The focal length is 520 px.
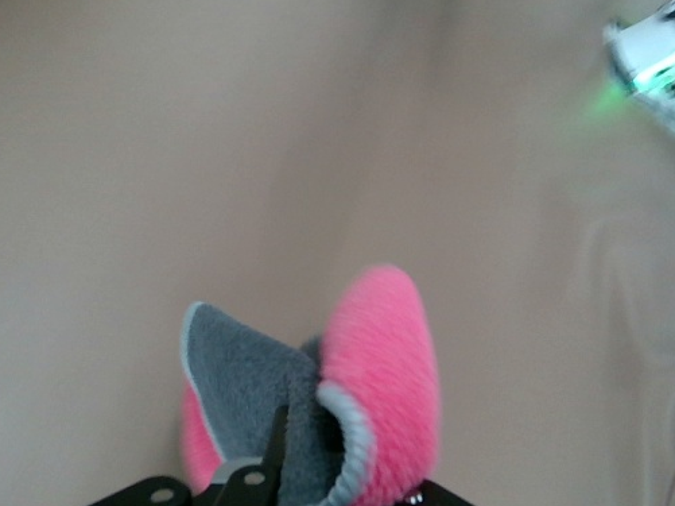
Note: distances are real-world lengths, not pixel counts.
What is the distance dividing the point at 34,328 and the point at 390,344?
377mm

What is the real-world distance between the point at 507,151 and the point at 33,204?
596 mm

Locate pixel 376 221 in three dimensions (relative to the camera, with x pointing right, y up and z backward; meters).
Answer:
(0.045, 0.036, -0.601)

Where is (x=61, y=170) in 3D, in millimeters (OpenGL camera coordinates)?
(-248, 74, -462)

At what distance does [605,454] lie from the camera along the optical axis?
0.64 meters

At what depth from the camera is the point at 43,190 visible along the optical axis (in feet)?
1.48

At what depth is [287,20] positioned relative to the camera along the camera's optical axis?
2.096 feet

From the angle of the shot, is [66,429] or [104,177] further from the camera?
[104,177]

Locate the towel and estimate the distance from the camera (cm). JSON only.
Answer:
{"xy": [357, 410], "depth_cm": 12.4}

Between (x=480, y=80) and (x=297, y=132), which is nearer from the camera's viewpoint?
(x=297, y=132)

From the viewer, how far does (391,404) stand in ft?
0.42

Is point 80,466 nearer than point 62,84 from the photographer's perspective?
Yes

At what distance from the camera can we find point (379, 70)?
2.236 ft

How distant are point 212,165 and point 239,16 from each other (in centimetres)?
20.4

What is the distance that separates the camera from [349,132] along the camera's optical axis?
62.5cm

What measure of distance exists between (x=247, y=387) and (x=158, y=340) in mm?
295

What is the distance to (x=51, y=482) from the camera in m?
0.39

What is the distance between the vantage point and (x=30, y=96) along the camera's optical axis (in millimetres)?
470
